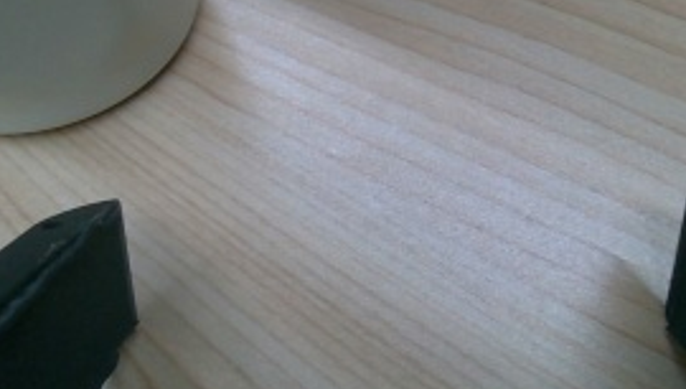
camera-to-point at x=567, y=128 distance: 113mm.
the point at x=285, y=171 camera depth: 109mm.
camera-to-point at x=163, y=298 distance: 99mm.
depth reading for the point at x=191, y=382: 93mm.
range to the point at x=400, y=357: 94mm.
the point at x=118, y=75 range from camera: 107mm.
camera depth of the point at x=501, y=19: 125mm.
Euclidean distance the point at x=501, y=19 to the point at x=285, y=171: 62mm.
